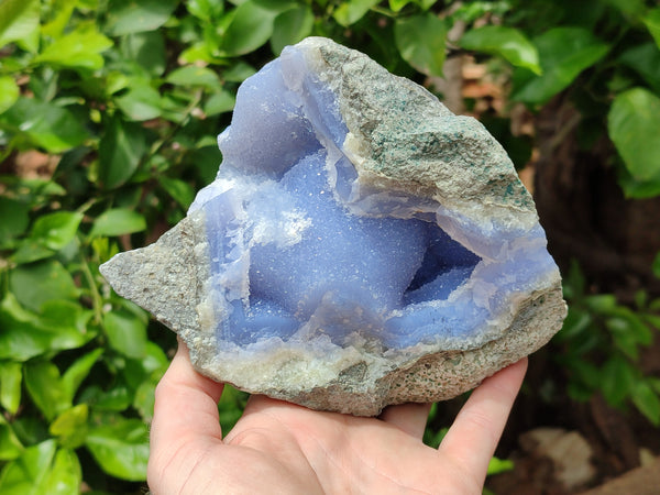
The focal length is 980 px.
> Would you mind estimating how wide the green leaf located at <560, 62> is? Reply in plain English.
3.4 cm or so.
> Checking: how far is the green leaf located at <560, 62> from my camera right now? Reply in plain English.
Close to 59.1 cm.
